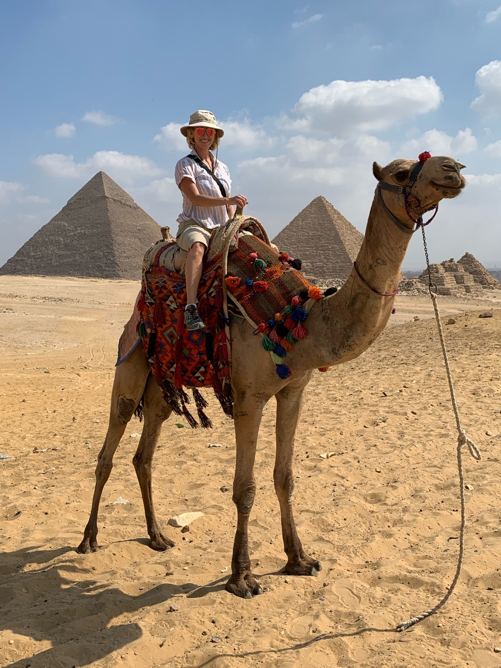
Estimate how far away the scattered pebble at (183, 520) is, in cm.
455.1
